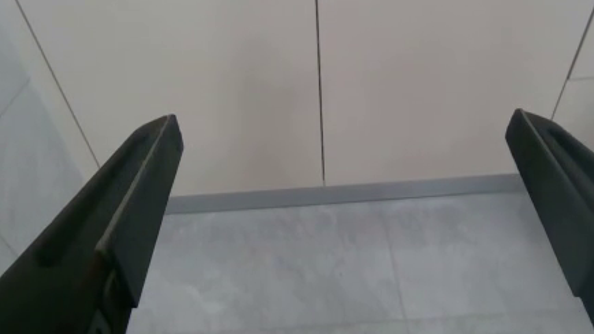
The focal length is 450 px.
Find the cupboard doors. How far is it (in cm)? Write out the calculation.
Pixel: (219, 19)
Endpoints: (43, 46), (315, 36)
Size in pixels = √((315 − 43)² + (46 − 36)²) = 272 px
Physical size ≈ 36.9 cm
Distance = focal length × physical size ÷ size in pixels = 450 × 36.9 ÷ 272 = 61.0 cm
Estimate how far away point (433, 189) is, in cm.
94.3
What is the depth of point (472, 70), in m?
0.67
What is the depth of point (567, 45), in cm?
64.9
